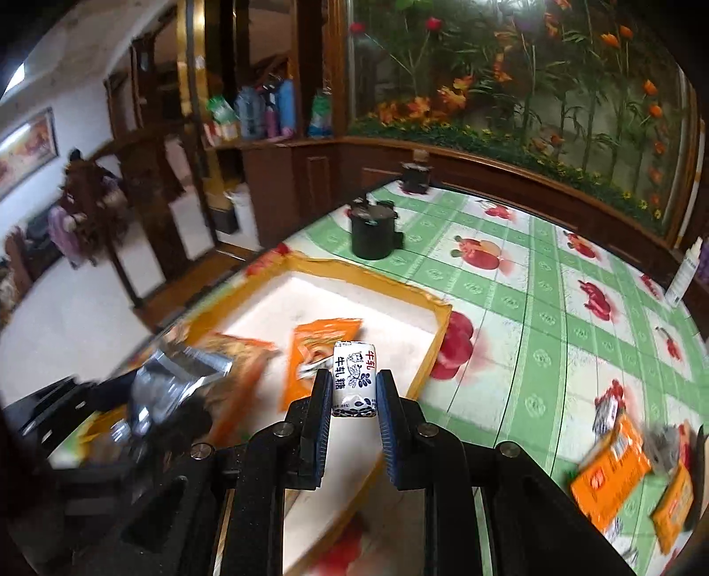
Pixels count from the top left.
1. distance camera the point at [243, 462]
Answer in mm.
61 mm
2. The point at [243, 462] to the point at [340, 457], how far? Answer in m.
0.128 m
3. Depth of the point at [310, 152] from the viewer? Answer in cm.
125.2 cm
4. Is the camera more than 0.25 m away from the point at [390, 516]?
nope
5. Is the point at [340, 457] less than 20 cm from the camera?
yep
